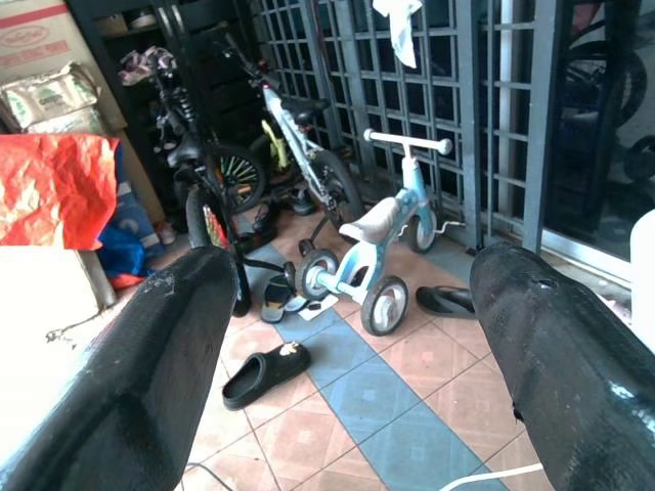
Q: Measure the black slipper for me, longest side. Answer in cm. Format: JSON
A: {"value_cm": 25}
Q: The black slipper less wide than 30 cm? Format: JSON
A: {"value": true}
Q: Depth of the black slipper from the viewer, in cm? Format: JSON
A: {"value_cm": 109}
